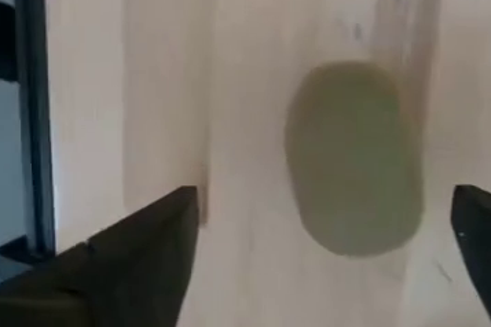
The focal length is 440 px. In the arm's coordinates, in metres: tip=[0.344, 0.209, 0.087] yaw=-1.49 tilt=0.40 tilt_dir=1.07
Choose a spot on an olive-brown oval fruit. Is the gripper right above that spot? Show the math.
Olive-brown oval fruit: pixel (354, 161)
Where the gripper would land: (372, 145)
Offset right in the image: about -0.008 m
Offset up in the image: about -0.007 m
Image right, in the arm's axes = (cos(yaw), sin(yaw)) = (cos(-1.49), sin(-1.49)) = (0.081, -0.997)
Image up, in the arm's axes = (-sin(yaw), cos(yaw)) = (0.997, 0.081)
Move = offset right * image right + offset up * image up = -0.008 * (0.081, -0.997) + (-0.007) * (0.997, 0.081) = (-0.008, 0.007) m
New position = tip + move = (0.344, 0.209) + (-0.008, 0.007) = (0.336, 0.216) m
Length of the move = sqrt((-0.008)^2 + 0.007^2) = 0.011 m
Lined up (within 0.02 m)? 0.011 < 0.02, so yes
